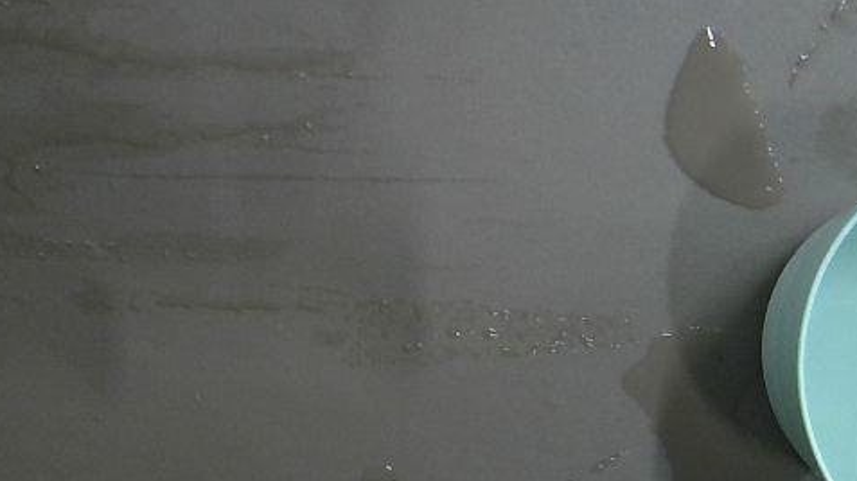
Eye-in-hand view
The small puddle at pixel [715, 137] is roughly 3.3 cm across.
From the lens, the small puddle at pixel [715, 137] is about 27.5 cm away.
